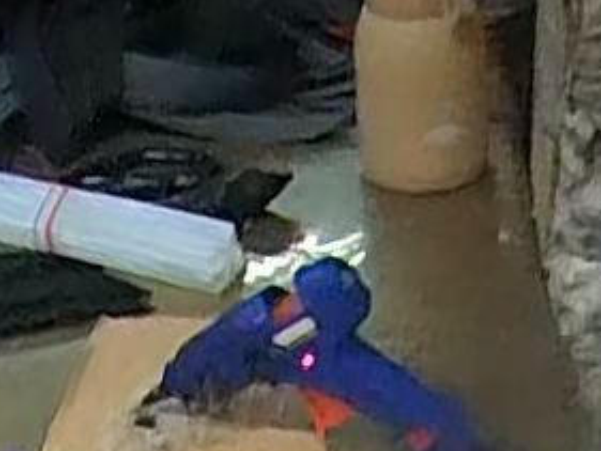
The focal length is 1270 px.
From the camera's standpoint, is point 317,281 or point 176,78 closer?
point 317,281

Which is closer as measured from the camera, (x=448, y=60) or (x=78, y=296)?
(x=78, y=296)

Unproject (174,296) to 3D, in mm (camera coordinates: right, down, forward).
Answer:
(-66, 37, 664)

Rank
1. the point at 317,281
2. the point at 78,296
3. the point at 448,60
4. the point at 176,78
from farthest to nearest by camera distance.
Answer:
the point at 176,78
the point at 448,60
the point at 78,296
the point at 317,281

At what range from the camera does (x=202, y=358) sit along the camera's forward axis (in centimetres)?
52.8

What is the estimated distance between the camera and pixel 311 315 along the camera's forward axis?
1.635ft

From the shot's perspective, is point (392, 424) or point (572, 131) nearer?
point (392, 424)

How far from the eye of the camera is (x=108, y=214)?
0.703 meters

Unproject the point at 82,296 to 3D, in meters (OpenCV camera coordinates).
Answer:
(-0.116, 0.037, 0.667)

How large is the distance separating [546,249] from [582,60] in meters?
0.161

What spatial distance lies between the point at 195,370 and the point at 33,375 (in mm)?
126

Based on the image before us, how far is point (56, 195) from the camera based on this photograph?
706 mm

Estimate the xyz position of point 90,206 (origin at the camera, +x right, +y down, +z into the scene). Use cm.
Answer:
(-11.7, -1.1, 70.4)

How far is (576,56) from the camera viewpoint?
1.786 ft

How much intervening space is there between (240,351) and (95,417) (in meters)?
0.098

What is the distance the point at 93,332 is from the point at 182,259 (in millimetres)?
72

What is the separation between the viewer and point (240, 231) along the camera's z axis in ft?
2.336

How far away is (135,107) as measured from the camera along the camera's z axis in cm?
85.7

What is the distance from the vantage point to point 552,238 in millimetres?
668

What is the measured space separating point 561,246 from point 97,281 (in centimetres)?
24.4

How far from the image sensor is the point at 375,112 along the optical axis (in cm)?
78.9

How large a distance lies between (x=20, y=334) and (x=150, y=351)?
0.271ft

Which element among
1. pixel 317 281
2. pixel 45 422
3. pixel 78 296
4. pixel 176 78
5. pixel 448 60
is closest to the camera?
pixel 317 281
